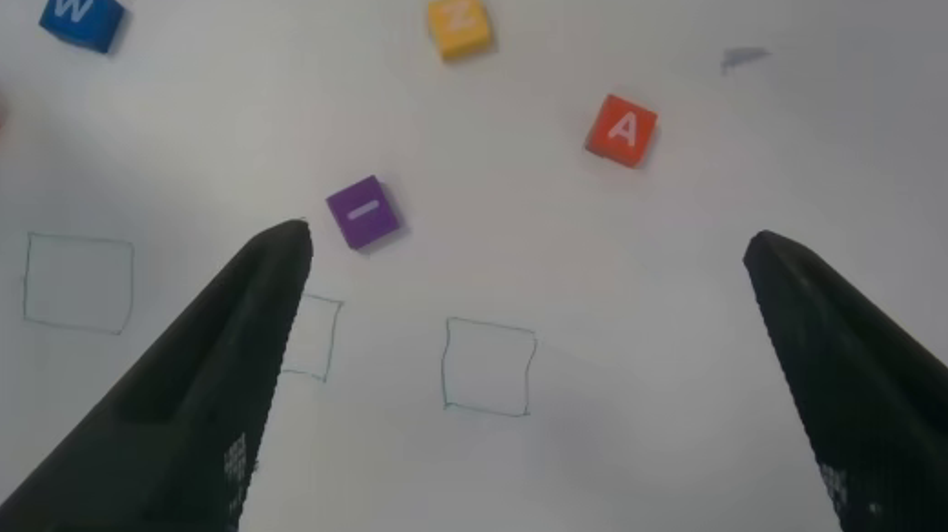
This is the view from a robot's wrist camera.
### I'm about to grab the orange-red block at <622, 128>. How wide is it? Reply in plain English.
roughly 3 centimetres

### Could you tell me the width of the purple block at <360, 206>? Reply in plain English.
Around 3 centimetres, I'd say.

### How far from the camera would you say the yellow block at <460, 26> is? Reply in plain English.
The depth is 33 centimetres.

